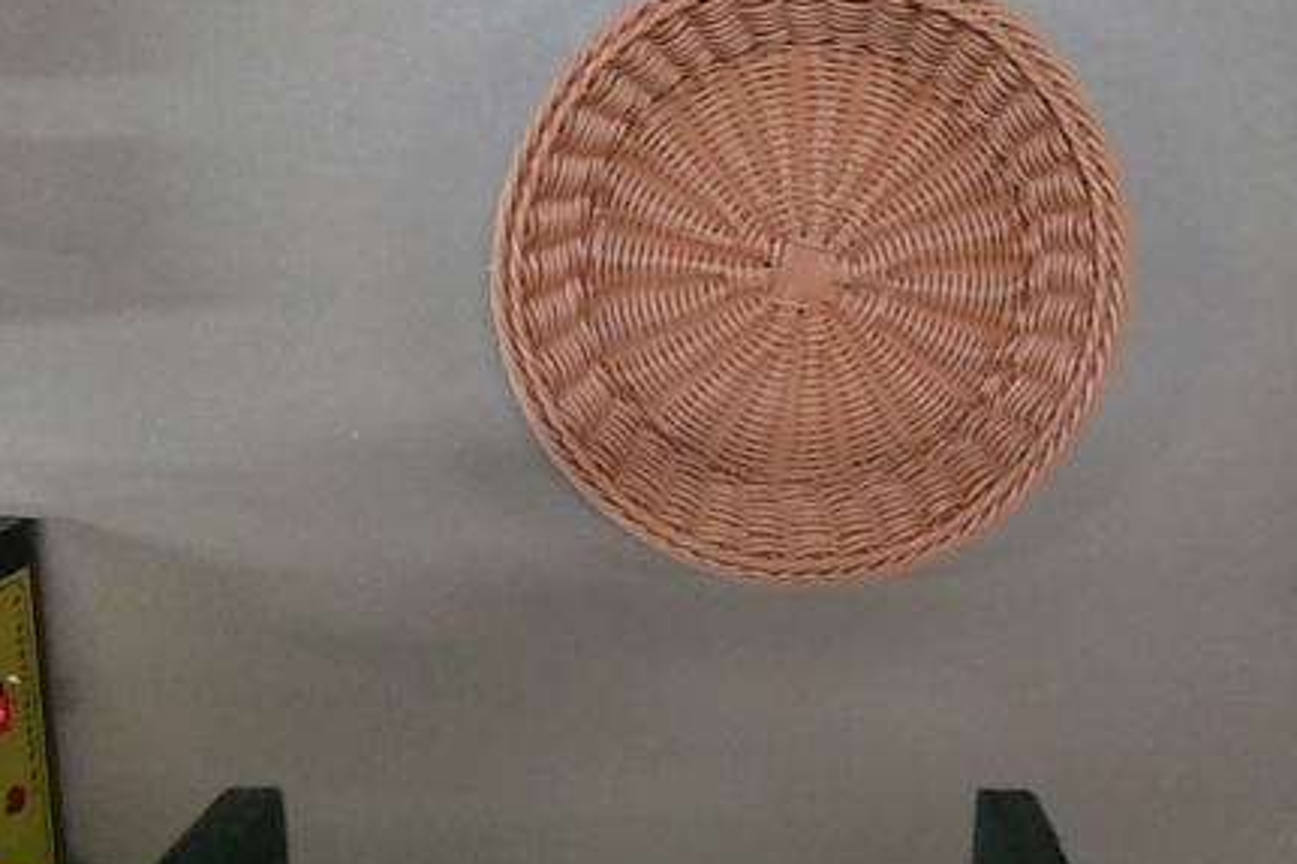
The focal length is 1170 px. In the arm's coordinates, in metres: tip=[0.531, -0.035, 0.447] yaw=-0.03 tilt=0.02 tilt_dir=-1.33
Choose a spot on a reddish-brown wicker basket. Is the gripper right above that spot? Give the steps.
Reddish-brown wicker basket: at (811, 266)
Spot straight below the gripper: (694, 382)
Gap right in the image ≈ 0.058 m
Gap up in the image ≈ 0.057 m
Image right, in the arm's axes = (cos(yaw), sin(yaw)) = (cos(-0.03), sin(-0.03)) = (1.000, -0.030)
Image up, in the arm's axes = (-sin(yaw), cos(yaw)) = (0.030, 1.000)
Move = gap right × image right + gap up × image up = 0.058 × (1.000, -0.030) + 0.057 × (0.030, 1.000) = (0.060, 0.055) m
New position = tip + move = (0.531, -0.035) + (0.060, 0.055) = (0.591, 0.020) m
Length of the move = √(0.060² + 0.055²) = 0.081 m
Lined up (within 0.02 m)? 0.081 ≥ 0.02, so no
